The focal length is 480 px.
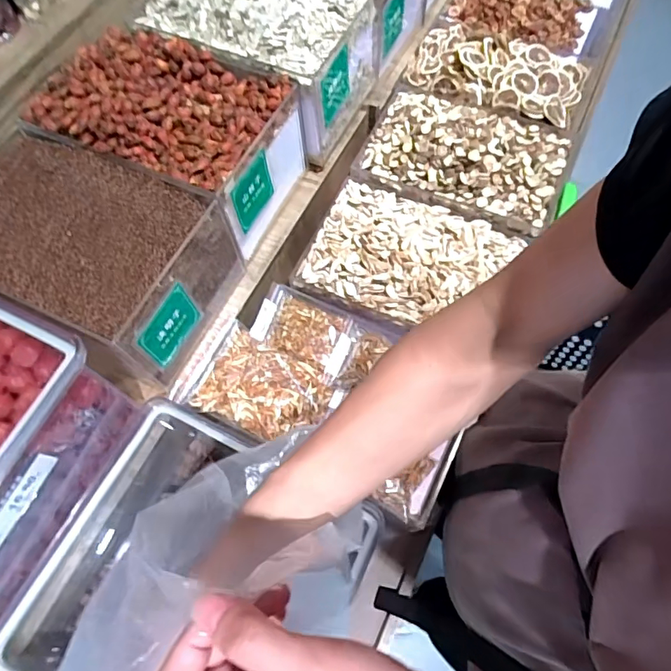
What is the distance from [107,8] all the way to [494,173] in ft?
1.988

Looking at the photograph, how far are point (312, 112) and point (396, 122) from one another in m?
0.163

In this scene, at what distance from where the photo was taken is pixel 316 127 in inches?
26.92

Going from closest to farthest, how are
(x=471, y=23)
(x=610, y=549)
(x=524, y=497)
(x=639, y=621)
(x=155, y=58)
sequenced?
(x=639, y=621)
(x=610, y=549)
(x=524, y=497)
(x=155, y=58)
(x=471, y=23)

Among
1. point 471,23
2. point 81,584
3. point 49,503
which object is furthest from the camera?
point 471,23

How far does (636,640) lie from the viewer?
0.833 ft

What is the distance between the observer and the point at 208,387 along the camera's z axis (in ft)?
1.946

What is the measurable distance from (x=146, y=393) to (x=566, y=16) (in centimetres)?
101.4

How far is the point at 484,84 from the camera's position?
782 millimetres

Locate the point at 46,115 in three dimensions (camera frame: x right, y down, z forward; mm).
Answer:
(-358, -271, 592)

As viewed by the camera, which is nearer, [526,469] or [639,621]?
[639,621]

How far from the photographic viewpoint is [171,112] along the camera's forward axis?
0.605 m

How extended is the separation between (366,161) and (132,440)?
51.8 centimetres

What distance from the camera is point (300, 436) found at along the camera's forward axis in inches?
16.16

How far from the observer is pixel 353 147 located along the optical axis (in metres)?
0.790

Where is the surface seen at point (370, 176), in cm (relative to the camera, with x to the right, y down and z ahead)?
(5.4, -24.4, 73.4)

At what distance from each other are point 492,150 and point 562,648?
2.050ft

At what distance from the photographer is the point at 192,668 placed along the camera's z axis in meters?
0.201

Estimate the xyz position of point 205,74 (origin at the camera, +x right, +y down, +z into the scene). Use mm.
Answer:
(-173, -347, 636)

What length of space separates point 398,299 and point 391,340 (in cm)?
5.6

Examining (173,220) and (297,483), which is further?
(173,220)

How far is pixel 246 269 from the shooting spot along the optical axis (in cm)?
67.4

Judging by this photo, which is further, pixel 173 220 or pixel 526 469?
pixel 173 220
